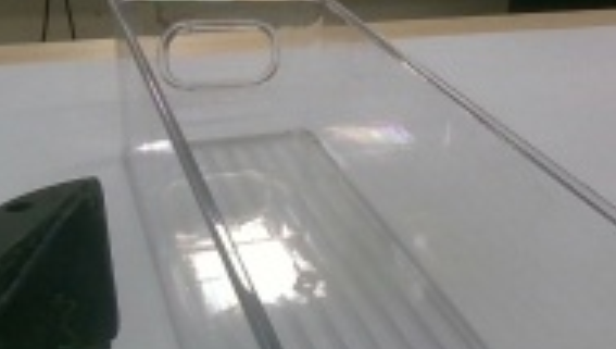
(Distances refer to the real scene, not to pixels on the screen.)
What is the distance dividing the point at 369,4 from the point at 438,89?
5.274 ft

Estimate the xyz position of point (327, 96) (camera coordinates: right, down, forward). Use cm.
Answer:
(1.0, -3.8, 34.2)

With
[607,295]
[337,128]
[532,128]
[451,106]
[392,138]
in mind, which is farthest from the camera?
[532,128]

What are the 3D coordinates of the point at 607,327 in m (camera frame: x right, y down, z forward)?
(0.078, 0.040, 0.178)

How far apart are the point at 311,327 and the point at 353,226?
0.063 m

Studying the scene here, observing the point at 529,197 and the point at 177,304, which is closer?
the point at 529,197

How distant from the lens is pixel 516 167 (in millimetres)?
205

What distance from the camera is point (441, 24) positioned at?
634 millimetres

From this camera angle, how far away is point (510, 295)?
0.220 metres

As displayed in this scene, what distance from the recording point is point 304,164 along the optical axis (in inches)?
13.35

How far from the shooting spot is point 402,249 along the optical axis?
282 mm

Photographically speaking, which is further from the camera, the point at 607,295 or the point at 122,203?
the point at 122,203

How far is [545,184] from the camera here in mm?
194

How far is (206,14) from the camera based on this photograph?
32.6 centimetres

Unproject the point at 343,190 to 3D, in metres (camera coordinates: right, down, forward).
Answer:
(0.017, 0.007, 0.320)

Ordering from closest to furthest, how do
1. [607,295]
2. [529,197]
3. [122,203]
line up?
1. [607,295]
2. [529,197]
3. [122,203]

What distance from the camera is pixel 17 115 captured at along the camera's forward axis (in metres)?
0.372

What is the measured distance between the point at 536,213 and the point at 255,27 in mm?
177

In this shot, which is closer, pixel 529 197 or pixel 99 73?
pixel 529 197

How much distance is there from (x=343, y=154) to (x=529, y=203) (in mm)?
145

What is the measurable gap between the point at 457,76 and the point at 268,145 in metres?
0.168

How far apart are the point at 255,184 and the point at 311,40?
2.92 inches

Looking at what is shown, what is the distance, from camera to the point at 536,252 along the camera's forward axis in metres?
0.204
